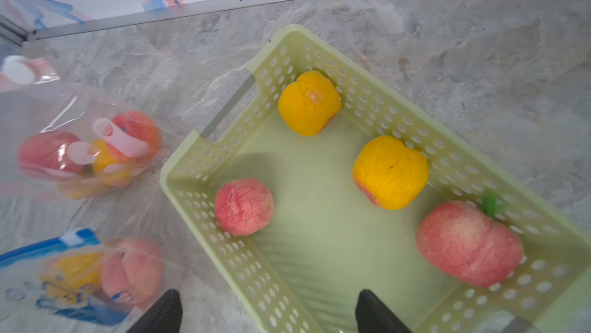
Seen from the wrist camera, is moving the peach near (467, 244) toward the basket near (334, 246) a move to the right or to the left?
Left
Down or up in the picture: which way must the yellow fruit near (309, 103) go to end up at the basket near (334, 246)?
Down
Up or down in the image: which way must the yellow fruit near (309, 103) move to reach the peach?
Down
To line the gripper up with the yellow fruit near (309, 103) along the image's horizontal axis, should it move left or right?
Right
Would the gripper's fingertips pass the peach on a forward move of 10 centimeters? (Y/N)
Y
